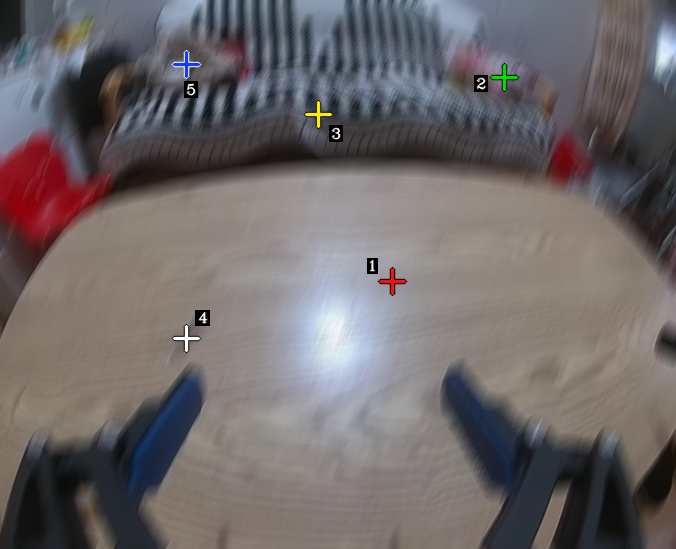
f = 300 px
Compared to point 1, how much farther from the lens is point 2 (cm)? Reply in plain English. About 61.4 cm.
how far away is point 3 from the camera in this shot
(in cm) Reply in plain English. Point 3 sits about 75.9 cm away.
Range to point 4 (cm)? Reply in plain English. Depth: 22.5 cm.
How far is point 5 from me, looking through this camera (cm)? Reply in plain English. It's roughly 81.6 cm from the lens.
